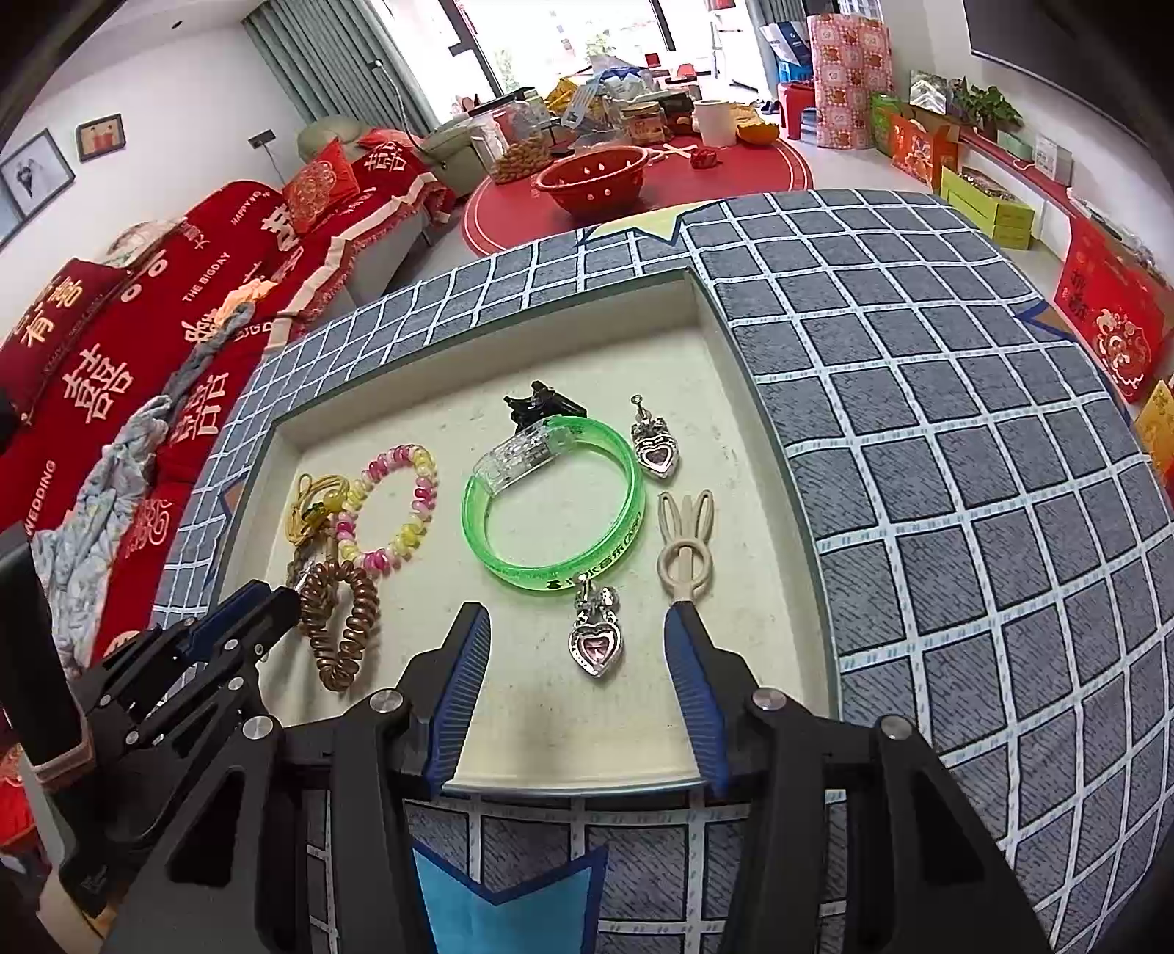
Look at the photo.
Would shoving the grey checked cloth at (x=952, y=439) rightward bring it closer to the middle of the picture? no
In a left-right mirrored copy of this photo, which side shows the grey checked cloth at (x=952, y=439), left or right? left
